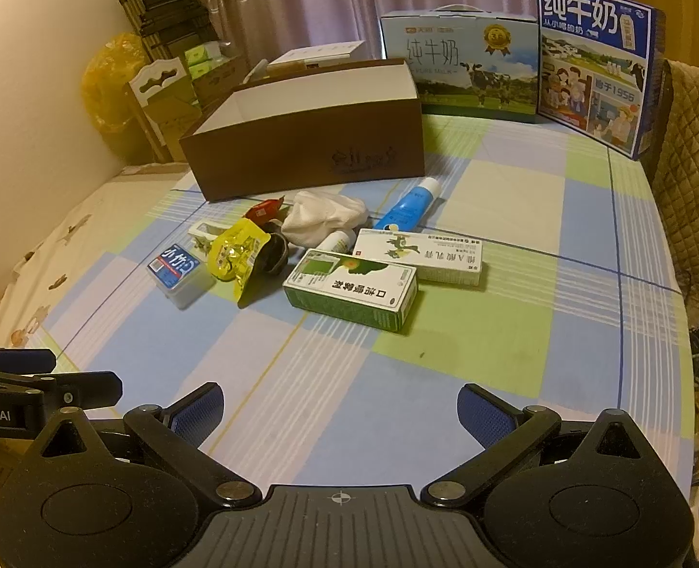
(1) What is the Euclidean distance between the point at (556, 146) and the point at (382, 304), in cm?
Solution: approx 45.5 cm
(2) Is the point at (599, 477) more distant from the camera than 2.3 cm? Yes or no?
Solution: Yes.
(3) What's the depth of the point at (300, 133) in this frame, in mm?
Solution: Approximately 450 mm.
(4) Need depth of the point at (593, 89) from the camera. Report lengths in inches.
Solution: 17.8 in, roughly.
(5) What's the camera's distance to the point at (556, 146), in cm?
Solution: It's roughly 50.6 cm from the lens.
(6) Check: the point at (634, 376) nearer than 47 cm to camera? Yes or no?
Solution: Yes.
